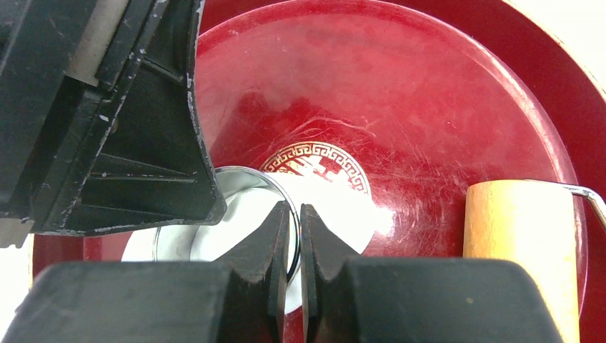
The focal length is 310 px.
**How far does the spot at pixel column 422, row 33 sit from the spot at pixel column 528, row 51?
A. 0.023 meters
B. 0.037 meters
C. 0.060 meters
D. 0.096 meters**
C

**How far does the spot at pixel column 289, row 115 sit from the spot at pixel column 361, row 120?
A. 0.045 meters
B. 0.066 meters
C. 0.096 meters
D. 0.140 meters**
A

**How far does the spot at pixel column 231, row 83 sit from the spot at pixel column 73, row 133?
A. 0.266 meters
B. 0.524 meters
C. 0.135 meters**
C

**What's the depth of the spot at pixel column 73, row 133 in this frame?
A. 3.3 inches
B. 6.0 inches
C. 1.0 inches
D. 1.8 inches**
A

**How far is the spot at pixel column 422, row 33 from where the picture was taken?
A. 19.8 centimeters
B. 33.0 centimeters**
A

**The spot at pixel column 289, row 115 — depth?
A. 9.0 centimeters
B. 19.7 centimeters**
B

